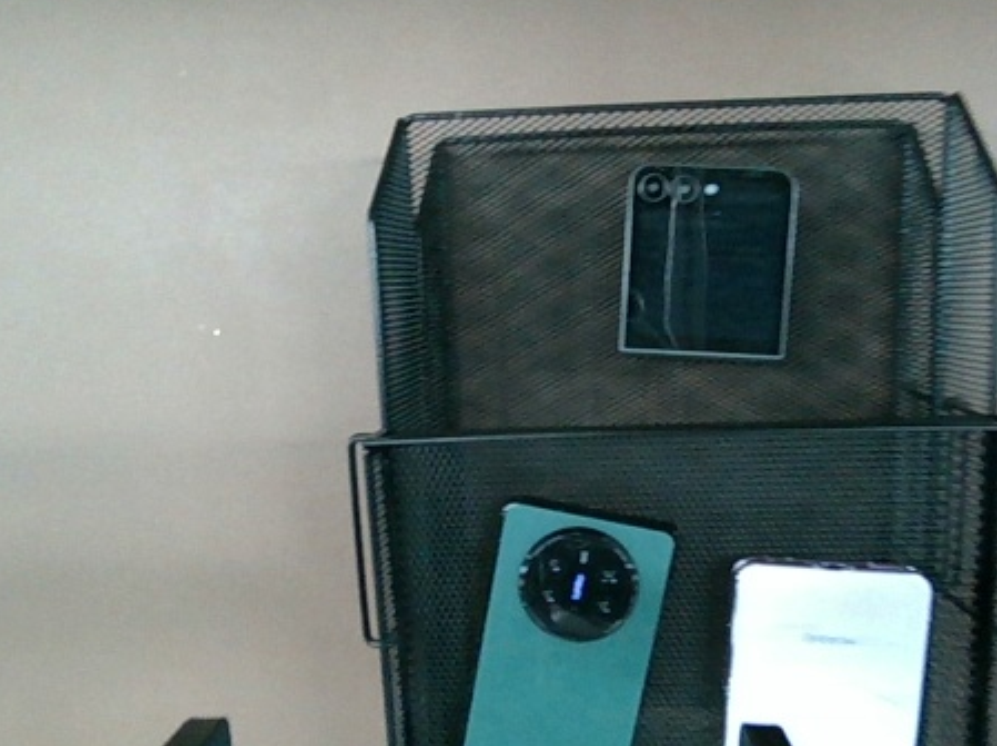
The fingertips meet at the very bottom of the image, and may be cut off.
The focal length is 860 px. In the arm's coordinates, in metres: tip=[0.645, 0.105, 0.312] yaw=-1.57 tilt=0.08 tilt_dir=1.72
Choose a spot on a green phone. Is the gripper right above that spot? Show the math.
Green phone: pixel (580, 582)
Spot straight below the gripper: (554, 523)
Gap right in the image ≈ 0.010 m
Gap up in the image ≈ -0.024 m
Image right, in the arm's axes = (cos(yaw), sin(yaw)) = (cos(-1.57), sin(-1.57)) = (0.001, -1.000)
Image up, in the arm's axes = (-sin(yaw), cos(yaw)) = (1.000, 0.001)
Move = gap right × image right + gap up × image up = 0.010 × (0.001, -1.000) + (-0.024) × (1.000, 0.001) = (-0.024, -0.010) m
New position = tip + move = (0.645, 0.105) + (-0.024, -0.010) = (0.621, 0.095) m
Length of the move = √((-0.024)² + (-0.010)²) = 0.026 m
Lined up (within 0.02 m)? 0.026 ≥ 0.02, so no
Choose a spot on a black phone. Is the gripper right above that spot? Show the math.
Black phone: pixel (709, 238)
Spot straight below the gripper: (554, 523)
Gap right in the image ≈ 0.066 m
Gap up in the image ≈ 0.115 m
Image right, in the arm's axes = (cos(yaw), sin(yaw)) = (cos(-1.57), sin(-1.57)) = (0.001, -1.000)
Image up, in the arm's axes = (-sin(yaw), cos(yaw)) = (1.000, 0.001)
Move = gap right × image right + gap up × image up = 0.066 × (0.001, -1.000) + 0.115 × (1.000, 0.001) = (0.115, -0.066) m
New position = tip + move = (0.645, 0.105) + (0.115, -0.066) = (0.760, 0.039) m
Length of the move = √(0.115² + (-0.066)²) = 0.133 m
Lined up (within 0.02 m)? 0.133 ≥ 0.02, so no
